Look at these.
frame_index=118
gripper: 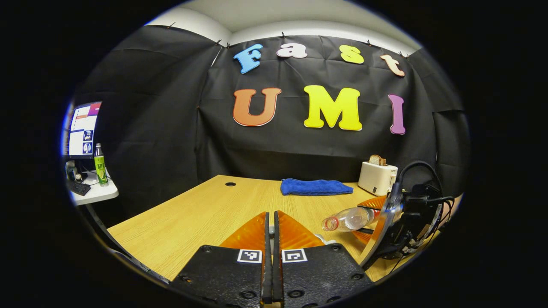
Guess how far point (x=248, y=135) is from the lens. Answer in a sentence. From where the picture was taken, point (x=248, y=135) is about 76.8 cm away.
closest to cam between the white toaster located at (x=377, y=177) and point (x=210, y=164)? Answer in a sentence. Of the white toaster located at (x=377, y=177) and point (x=210, y=164), the camera is closer to the white toaster located at (x=377, y=177).
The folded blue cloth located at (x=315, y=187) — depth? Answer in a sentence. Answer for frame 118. Measured from the camera, the folded blue cloth located at (x=315, y=187) is 56.0 cm away.
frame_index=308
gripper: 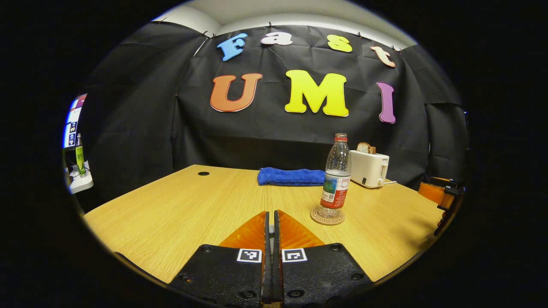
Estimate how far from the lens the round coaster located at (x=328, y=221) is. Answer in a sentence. The camera is separated from the round coaster located at (x=328, y=221) by 24.7 cm.
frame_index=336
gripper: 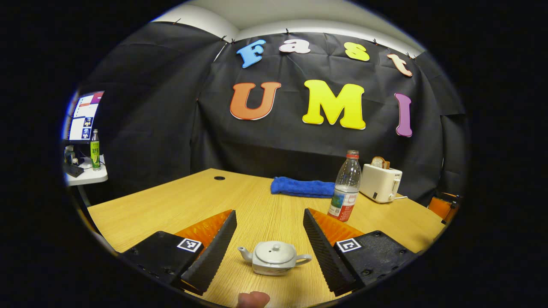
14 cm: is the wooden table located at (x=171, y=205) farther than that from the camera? yes
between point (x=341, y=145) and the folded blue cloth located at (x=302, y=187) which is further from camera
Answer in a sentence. Checking point (x=341, y=145) against the folded blue cloth located at (x=302, y=187), the farther from the camera turns out to be point (x=341, y=145).
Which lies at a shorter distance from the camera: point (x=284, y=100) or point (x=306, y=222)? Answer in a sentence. Of point (x=284, y=100) and point (x=306, y=222), nearest the camera position is point (x=306, y=222).
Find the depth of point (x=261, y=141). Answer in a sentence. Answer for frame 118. Seen from the camera, point (x=261, y=141) lies at a depth of 75.3 cm.
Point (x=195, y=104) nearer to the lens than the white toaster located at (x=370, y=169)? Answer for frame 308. no
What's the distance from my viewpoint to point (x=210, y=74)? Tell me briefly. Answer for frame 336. Point (x=210, y=74) sits 77.5 cm from the camera.
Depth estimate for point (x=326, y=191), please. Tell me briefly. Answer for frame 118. The z-distance from the camera to point (x=326, y=191) is 53.7 cm.
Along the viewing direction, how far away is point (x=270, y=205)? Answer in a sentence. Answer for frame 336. From where the picture was taken, point (x=270, y=205) is about 38.8 cm away.
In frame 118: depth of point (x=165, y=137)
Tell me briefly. The image puts point (x=165, y=137) at a depth of 57.0 cm.
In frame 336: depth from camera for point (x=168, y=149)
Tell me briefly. The camera is separated from point (x=168, y=149) by 61.5 cm.
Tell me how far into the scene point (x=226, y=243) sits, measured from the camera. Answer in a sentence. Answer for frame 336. Relative to the camera, point (x=226, y=243) sits at a depth of 9.3 cm.
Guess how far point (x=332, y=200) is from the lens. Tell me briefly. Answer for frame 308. In camera coordinates, point (x=332, y=200) has a depth of 25.4 cm.
